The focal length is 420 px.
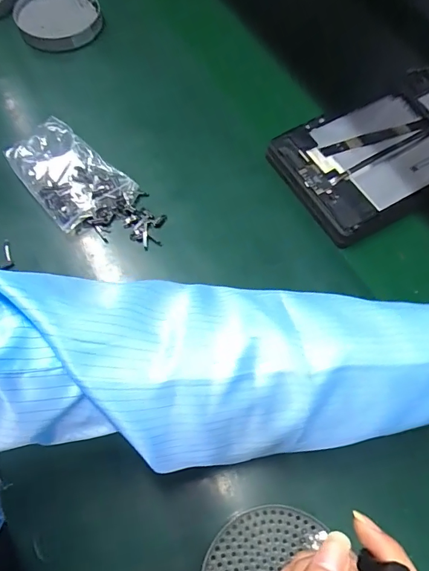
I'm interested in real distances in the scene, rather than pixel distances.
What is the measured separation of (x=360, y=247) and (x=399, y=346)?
0.793 ft

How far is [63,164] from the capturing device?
0.480 m

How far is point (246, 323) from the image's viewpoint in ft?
0.769

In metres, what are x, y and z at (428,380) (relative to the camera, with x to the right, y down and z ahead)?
(0.125, 0.056, 0.241)

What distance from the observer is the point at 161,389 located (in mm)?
201

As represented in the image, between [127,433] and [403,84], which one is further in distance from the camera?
[403,84]

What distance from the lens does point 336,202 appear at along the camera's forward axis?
0.457 metres

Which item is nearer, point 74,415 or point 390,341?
point 74,415

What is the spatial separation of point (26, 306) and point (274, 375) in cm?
12.7

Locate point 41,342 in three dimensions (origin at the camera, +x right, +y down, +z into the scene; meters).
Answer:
(-0.081, 0.027, 0.194)

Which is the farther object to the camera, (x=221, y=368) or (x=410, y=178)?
(x=410, y=178)

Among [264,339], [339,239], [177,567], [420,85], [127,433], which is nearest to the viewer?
[127,433]

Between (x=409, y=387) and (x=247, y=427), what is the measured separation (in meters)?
0.098

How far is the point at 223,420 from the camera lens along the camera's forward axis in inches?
8.51

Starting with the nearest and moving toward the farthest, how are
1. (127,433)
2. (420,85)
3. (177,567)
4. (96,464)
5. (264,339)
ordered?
(127,433), (264,339), (177,567), (96,464), (420,85)

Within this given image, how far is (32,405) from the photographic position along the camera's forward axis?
0.612ft

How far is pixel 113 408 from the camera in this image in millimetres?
195

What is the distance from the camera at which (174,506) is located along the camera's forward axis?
336 mm

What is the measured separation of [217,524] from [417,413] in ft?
0.606

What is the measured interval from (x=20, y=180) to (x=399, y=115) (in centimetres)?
45.5

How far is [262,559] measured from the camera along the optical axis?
12.07 inches

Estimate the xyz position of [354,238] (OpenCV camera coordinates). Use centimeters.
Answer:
(15.3, -5.0, 45.9)

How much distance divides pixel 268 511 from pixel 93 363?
217mm
